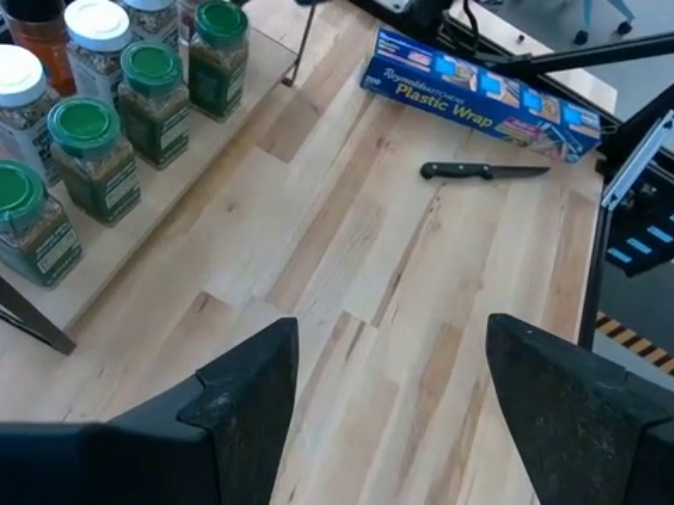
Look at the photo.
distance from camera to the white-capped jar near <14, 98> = 304 mm
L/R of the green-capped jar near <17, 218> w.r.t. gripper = left
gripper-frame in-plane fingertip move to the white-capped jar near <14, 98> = left: 235 mm and up: 52 mm
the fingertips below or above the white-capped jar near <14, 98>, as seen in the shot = below
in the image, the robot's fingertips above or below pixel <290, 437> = above
